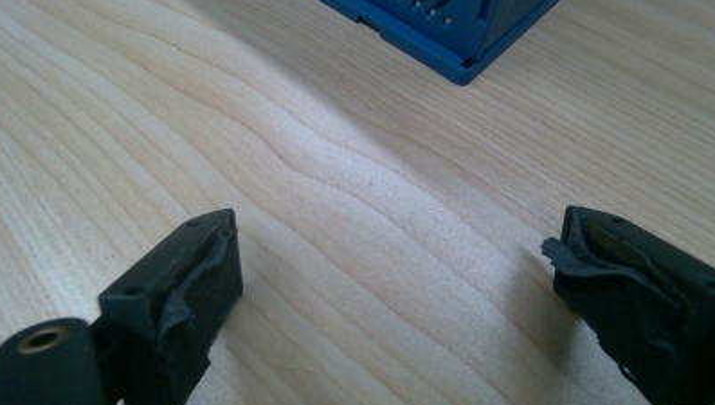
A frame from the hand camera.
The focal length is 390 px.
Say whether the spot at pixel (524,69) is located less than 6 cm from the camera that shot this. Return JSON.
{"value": false}
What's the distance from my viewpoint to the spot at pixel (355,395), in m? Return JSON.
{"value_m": 0.089}
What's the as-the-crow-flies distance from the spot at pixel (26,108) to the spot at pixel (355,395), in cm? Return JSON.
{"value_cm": 13.8}
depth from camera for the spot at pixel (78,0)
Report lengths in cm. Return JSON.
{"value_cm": 15.5}
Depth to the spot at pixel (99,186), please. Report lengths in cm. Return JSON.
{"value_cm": 11.5}
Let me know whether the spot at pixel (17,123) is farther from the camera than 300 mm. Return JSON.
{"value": false}
